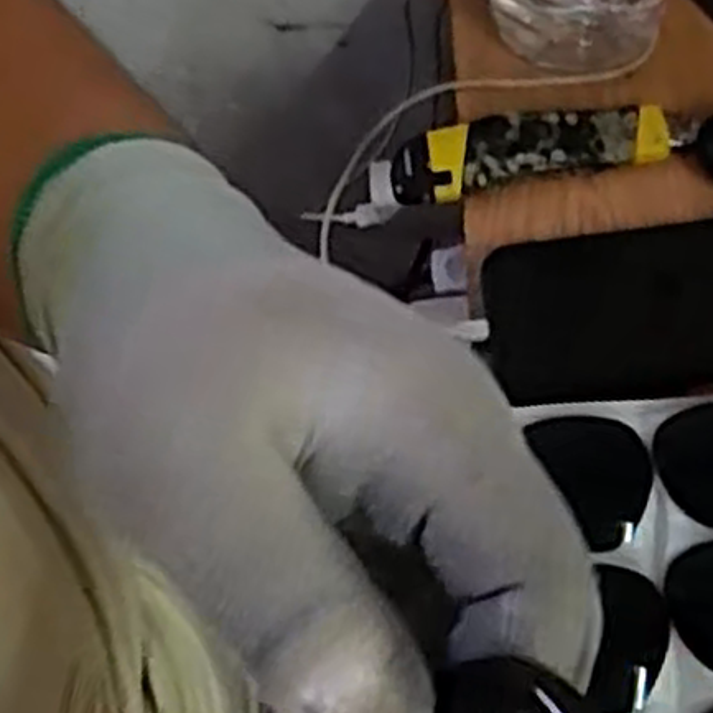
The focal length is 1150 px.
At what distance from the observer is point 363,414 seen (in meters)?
0.21

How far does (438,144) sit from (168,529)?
16.03 inches

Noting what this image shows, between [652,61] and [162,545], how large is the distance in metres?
0.48

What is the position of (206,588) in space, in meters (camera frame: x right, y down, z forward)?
(-0.024, 0.038, 0.202)

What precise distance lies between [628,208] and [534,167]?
2.07 inches

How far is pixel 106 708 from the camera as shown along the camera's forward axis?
338 millimetres

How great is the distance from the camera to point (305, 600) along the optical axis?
20.0 centimetres

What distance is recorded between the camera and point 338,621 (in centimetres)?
19.8

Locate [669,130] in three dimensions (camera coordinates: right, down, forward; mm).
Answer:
(162, -116, 574)

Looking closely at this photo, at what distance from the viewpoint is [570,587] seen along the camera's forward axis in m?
0.21

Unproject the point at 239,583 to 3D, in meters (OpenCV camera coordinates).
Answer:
(-0.019, 0.037, 0.202)

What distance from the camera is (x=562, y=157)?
578 millimetres

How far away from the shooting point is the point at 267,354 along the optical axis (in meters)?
0.21

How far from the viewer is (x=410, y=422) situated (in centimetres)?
20.7

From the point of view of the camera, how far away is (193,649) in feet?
1.37
